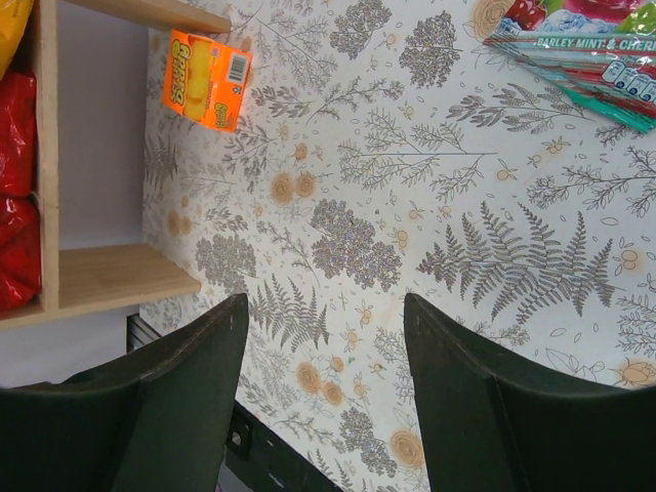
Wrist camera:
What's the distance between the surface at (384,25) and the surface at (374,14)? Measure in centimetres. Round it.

2 cm.

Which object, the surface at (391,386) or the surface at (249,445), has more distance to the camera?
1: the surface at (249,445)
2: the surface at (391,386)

1

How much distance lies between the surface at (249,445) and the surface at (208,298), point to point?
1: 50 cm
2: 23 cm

2

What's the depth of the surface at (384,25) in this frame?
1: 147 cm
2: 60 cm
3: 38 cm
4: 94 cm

3

